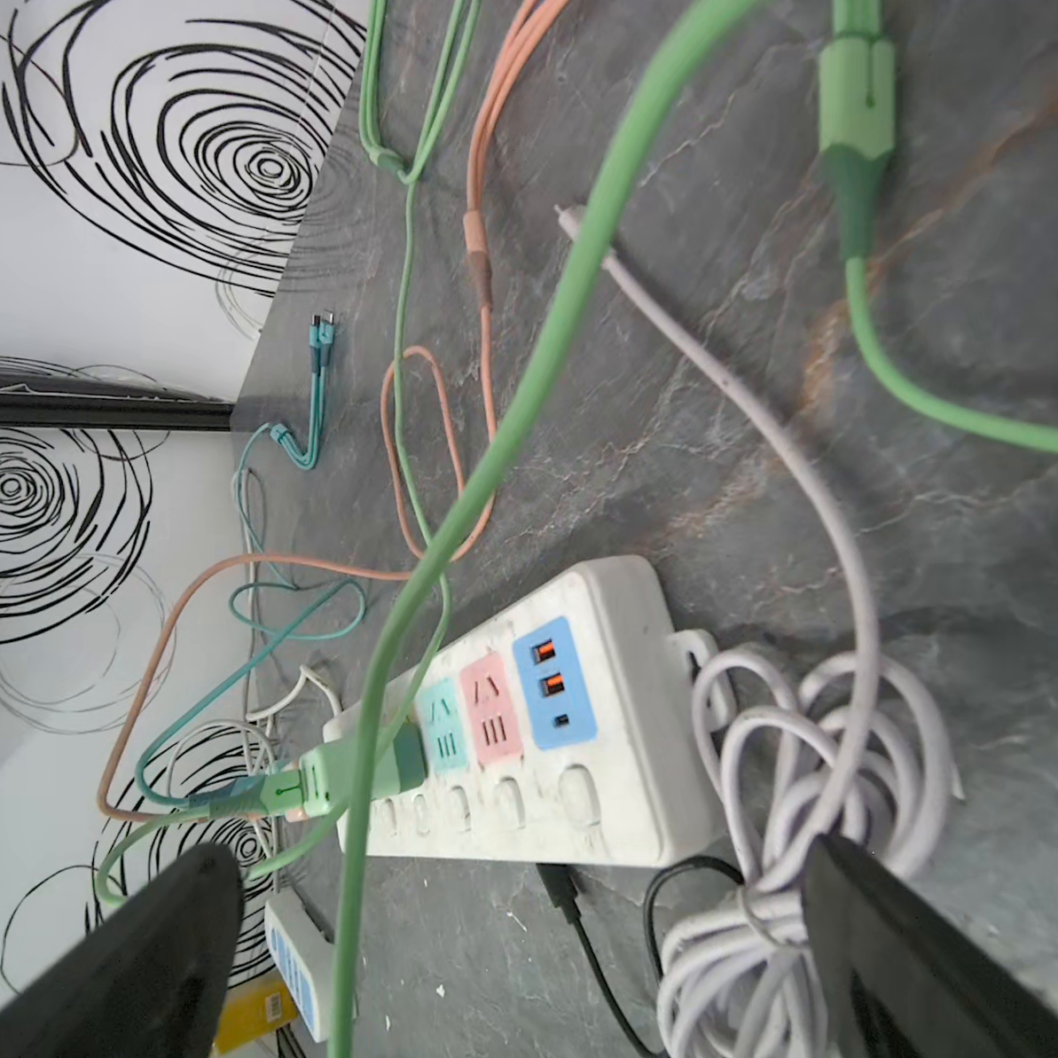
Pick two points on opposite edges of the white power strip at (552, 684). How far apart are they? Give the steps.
Real span: about 8.9 cm
Edges: (545, 861), (557, 577)
Span in the image = sqrt((557 - 545)^2 + (861 - 577)^2) = 284 px
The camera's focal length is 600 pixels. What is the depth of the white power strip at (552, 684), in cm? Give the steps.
Depth = focal length * real span / span in the image = 600 * 8.9 / 284 = 18.8 cm
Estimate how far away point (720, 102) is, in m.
0.160
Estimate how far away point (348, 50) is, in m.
0.410
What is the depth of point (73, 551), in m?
0.740
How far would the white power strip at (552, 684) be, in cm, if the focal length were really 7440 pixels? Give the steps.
Depth = focal length * real span / span in the image = 7440 * 8.9 / 284 = 233.2 cm
